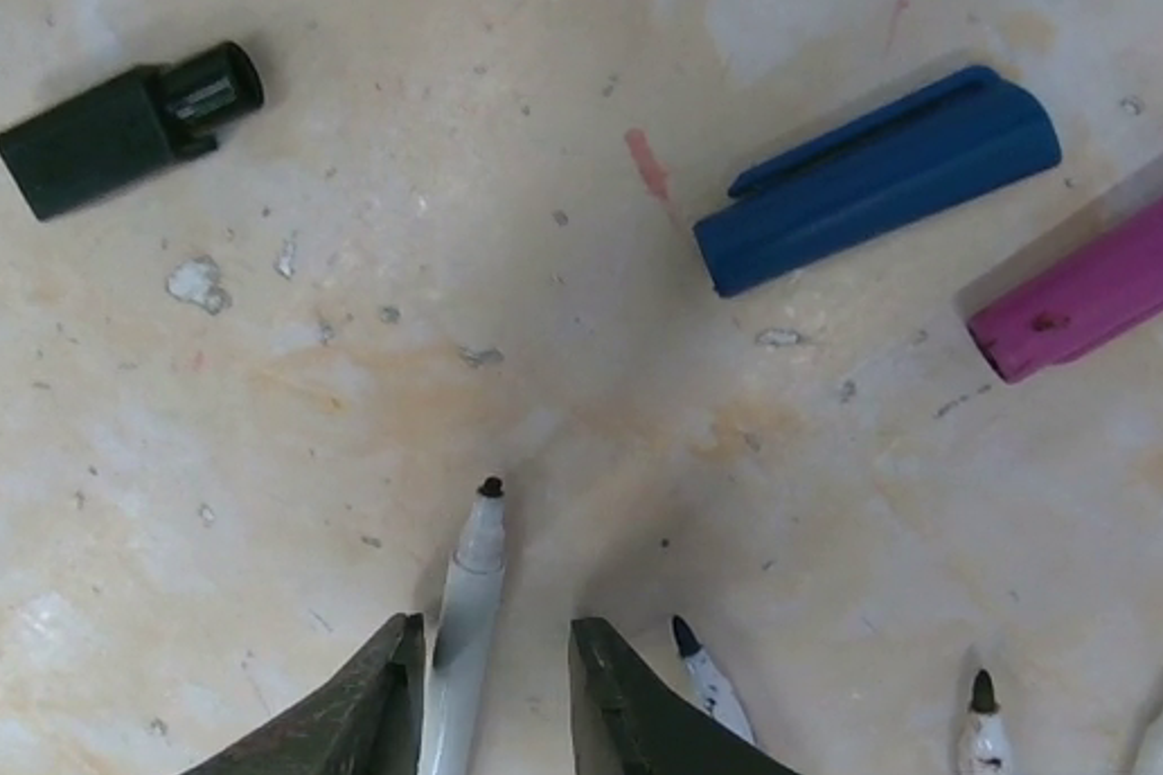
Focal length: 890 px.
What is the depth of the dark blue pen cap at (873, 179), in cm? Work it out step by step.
Real span ≈ 1.4 cm
Opposite edges: (850, 122), (893, 229)
Span in pixels = √((893 - 850)² + (229 - 122)²) = 115 px
Distance from the camera = focal length × real span / span in pixels = 890 × 1.4 / 115 = 10.8 cm
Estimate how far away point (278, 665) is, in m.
0.16
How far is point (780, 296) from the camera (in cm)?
12.2
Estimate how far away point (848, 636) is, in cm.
14.5
